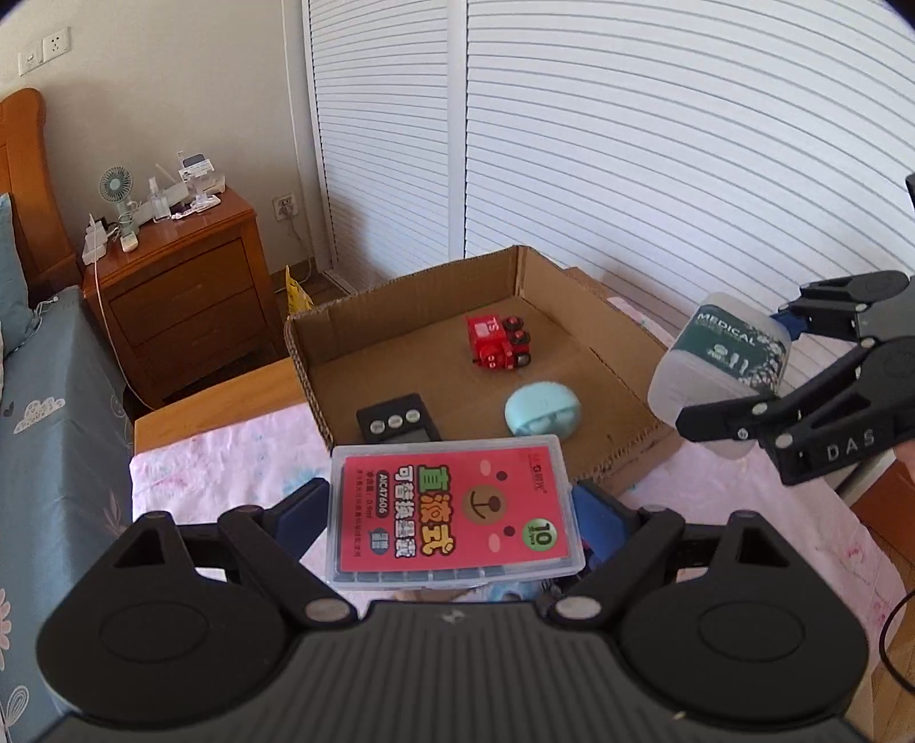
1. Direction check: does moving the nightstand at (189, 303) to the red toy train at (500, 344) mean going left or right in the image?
right
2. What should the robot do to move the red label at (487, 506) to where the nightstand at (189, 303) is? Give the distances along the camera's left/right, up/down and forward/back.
left 26.5 inches, up 9.6 inches, forward 30.3 inches
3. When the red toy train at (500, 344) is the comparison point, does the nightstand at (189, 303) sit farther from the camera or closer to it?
farther
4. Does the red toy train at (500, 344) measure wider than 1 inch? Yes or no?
yes
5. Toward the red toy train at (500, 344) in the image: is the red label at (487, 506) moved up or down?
up
